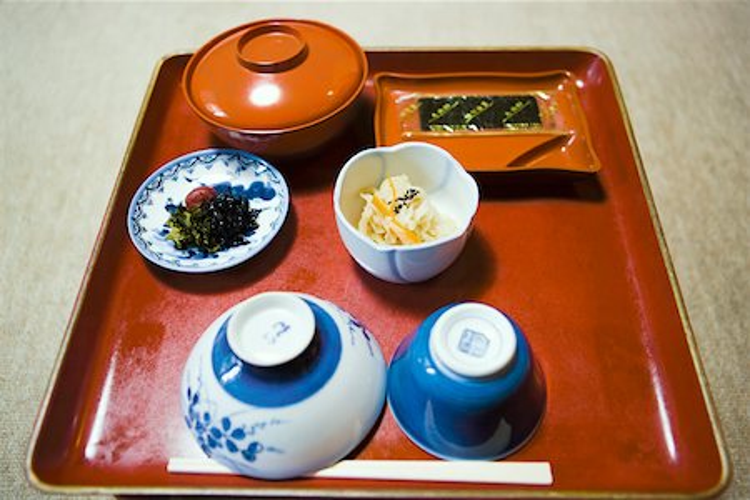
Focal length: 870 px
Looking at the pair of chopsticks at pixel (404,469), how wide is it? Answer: 0.4 in
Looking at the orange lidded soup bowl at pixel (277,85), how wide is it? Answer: 5.1 in
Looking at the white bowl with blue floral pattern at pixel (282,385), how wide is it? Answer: 4.6 in
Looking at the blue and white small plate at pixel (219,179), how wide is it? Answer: 4.7 in
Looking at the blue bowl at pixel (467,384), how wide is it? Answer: 3.5 in
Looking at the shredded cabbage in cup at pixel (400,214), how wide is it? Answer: 2.4 in
